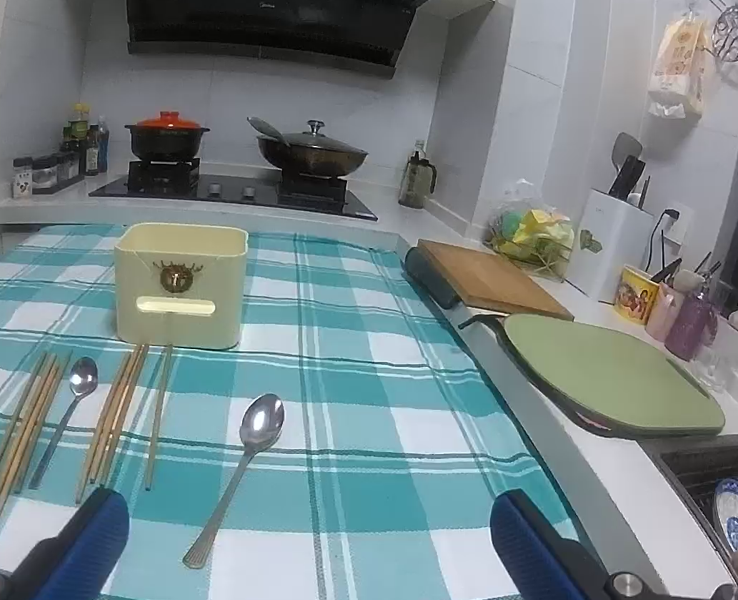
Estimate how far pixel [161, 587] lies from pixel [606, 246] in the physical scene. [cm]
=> 102.1 centimeters
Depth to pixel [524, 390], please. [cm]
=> 48.9 centimeters
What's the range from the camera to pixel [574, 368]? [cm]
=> 51.8 centimeters
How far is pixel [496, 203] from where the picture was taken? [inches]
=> 45.1 inches
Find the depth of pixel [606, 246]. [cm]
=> 90.5 centimeters
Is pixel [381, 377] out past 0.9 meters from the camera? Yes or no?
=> no
